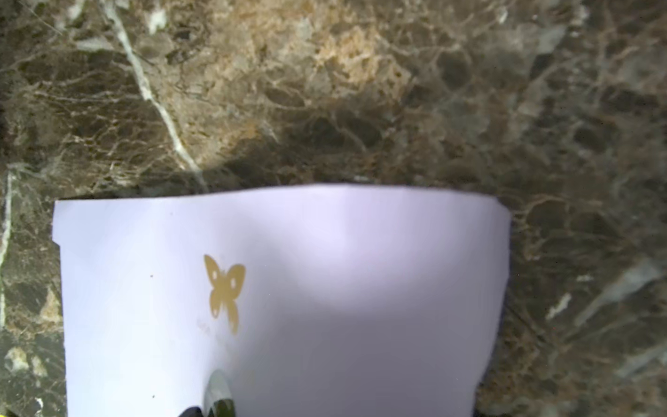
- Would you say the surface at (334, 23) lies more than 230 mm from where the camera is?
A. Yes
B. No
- B
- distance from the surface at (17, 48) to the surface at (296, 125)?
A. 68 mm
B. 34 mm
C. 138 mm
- C
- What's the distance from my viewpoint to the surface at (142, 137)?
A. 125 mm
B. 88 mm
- A
